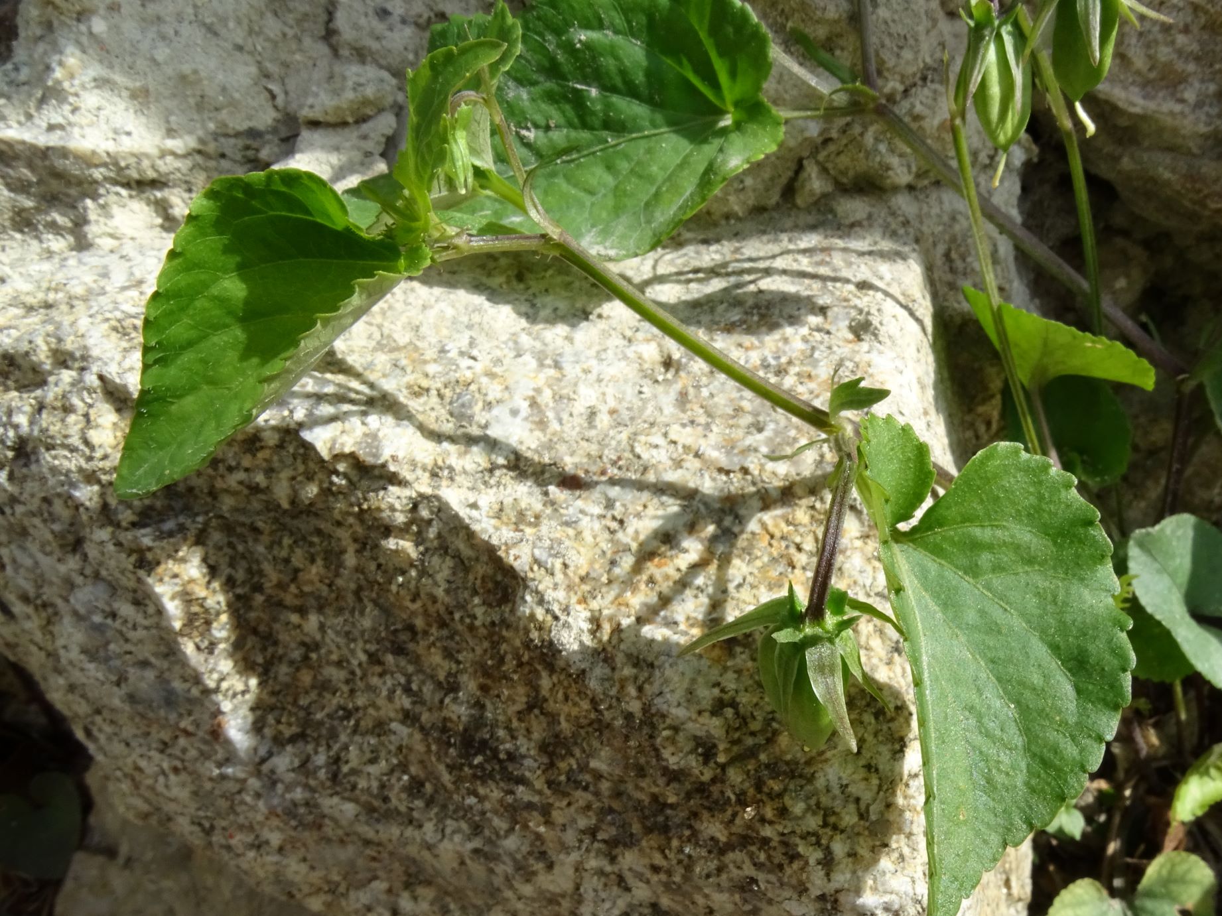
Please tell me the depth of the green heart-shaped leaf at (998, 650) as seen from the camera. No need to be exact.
I'd say 16 cm.
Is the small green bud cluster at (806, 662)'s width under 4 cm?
Yes.
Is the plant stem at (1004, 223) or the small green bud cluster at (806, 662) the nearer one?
I'd say the small green bud cluster.
